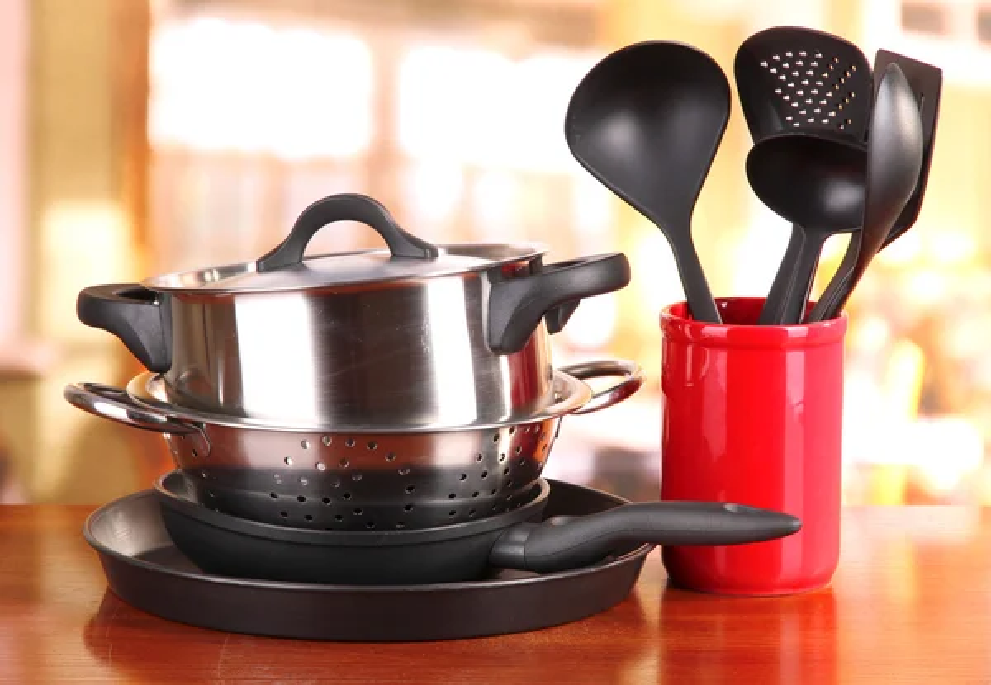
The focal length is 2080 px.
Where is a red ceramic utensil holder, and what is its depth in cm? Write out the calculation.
Pixel: (753, 443)
Endpoints: (740, 297), (767, 591)
Apparent size = √((767 - 740)² + (591 - 297)²) = 295 px
Physical size ≈ 15.3 cm
Distance = focal length × physical size / apparent size = 2080 × 15.3 / 295 = 107.9 cm
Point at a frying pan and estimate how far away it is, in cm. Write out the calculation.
Pixel: (448, 542)
Endpoints: (180, 547), (800, 527)
Apparent size = √((800 - 180)² + (547 - 527)²) = 620 px
Physical size ≈ 30.4 cm
Distance = focal length × physical size / apparent size = 2080 × 30.4 / 620 = 102.0 cm
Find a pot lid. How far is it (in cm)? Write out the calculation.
Pixel: (344, 263)
Endpoints: (142, 283), (542, 246)
Apparent size = √((542 - 142)² + (283 - 246)²) = 402 px
Physical size ≈ 20.3 cm
Distance = focal length × physical size / apparent size = 2080 × 20.3 / 402 = 105.0 cm
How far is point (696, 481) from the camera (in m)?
1.09
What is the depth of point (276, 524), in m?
1.02
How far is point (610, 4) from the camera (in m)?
1.31
